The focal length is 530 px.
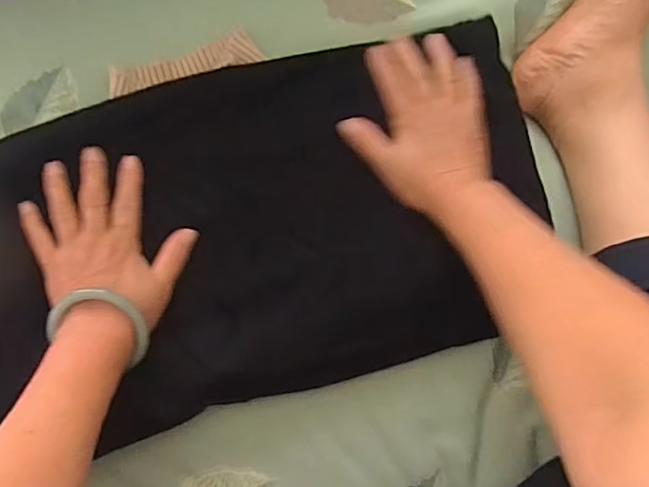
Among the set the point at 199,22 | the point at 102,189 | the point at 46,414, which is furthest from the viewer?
the point at 199,22

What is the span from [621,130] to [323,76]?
265 mm

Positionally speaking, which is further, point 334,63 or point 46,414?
point 334,63

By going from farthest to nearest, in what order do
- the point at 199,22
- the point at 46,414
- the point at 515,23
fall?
the point at 515,23, the point at 199,22, the point at 46,414

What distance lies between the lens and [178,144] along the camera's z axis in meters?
0.452

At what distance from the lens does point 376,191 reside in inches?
18.62

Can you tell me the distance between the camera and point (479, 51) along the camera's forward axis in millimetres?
497

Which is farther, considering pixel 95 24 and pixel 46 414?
pixel 95 24

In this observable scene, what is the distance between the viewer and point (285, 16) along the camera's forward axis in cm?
49.6

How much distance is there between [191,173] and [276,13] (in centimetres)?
16.8

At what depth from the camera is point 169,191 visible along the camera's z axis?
448 millimetres

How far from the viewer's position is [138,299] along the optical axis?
412 millimetres

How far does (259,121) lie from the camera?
0.464 m

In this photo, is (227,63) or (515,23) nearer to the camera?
(227,63)

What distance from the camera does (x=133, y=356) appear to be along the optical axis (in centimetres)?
39.7

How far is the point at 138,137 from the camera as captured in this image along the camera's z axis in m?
0.448

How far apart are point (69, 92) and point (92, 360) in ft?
0.798

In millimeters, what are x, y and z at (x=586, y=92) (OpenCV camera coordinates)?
(238, -136, 514)

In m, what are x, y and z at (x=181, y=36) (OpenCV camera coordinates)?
(-0.128, -0.182, 0.480)

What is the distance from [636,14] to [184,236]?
1.426 feet

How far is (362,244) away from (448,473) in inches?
8.85

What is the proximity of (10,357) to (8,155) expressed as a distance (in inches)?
6.42

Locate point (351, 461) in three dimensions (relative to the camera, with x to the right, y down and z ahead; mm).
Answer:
(24, 194, 460)
